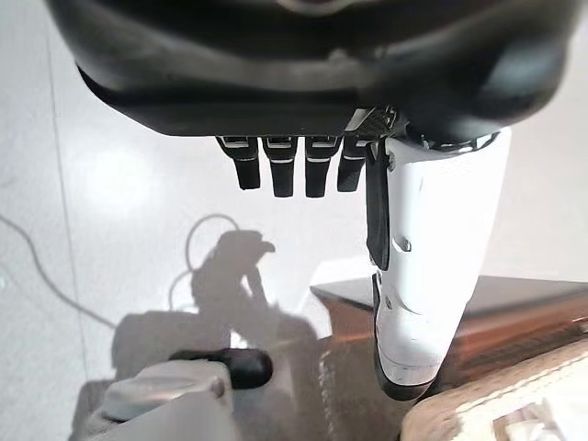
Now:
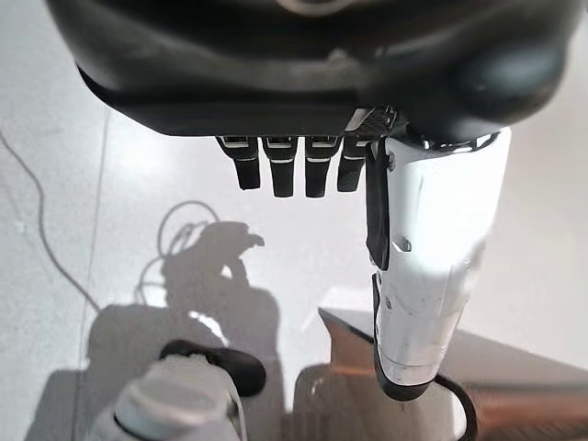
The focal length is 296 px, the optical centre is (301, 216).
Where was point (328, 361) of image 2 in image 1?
[330, 334]
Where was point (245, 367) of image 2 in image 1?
[250, 361]
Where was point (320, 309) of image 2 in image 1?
[311, 287]
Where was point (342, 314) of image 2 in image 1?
[333, 287]
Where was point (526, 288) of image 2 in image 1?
[508, 220]
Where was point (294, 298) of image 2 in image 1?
[283, 283]
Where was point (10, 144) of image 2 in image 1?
out of view
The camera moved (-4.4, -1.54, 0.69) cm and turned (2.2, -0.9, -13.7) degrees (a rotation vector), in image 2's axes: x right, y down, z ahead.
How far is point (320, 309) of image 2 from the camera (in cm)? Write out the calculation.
Match in image 1: (311, 287)
Lens distortion: small
With the camera's turn undone = (311, 287) rotated by (-2.2, 0.9, 13.7) degrees = (297, 300)
Disparity in x = 297 − 320 = -23 px
Pixels from centre = 297 − 301 = -4 px
Depth = (focal length × move right − pixels from centre × move ahead) ÷ disparity = (296 × (-4.4) − (-4) × 0.69) ÷ (-23) = (-1302.4 − (-2.76)) ÷ (-23) = -1299.64 ÷ (-23) = 56.5 cm
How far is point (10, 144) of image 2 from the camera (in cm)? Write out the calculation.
Match in image 1: out of view, so can't triangulate
Estimated depth ≈ 50.9 cm
